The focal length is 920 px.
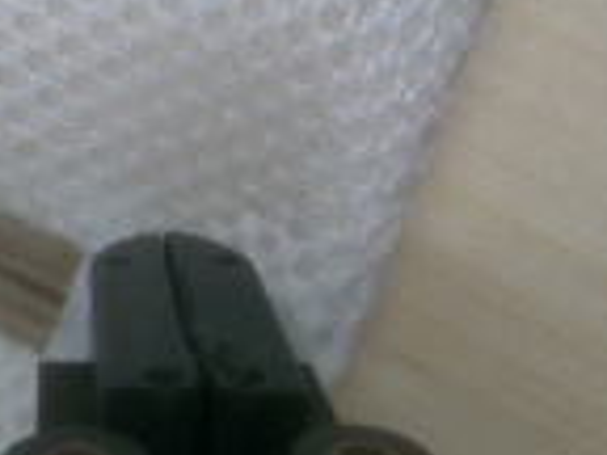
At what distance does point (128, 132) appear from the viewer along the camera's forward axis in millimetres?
105

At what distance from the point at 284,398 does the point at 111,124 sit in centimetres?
4.6

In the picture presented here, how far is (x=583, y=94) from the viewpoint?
0.385 ft

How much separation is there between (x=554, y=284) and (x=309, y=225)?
0.029 metres

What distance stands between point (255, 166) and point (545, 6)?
3.9 cm

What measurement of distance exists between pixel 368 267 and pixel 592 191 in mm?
27

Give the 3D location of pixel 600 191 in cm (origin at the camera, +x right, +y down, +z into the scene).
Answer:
(3.3, -0.4, 11.8)

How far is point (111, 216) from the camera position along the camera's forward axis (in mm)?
106

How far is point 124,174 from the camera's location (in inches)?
4.10

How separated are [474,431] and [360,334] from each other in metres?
0.018

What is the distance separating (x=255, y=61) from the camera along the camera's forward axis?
11.8cm

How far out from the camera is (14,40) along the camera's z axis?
115 millimetres

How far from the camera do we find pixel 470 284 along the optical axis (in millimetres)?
118

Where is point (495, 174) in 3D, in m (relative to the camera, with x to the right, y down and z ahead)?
(0.022, -0.006, 0.118)

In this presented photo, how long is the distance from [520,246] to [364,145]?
0.022 meters

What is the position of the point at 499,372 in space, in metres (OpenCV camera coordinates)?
(0.022, 0.017, 0.117)

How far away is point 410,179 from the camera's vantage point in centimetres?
11.8

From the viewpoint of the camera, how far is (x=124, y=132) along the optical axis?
10.5 centimetres
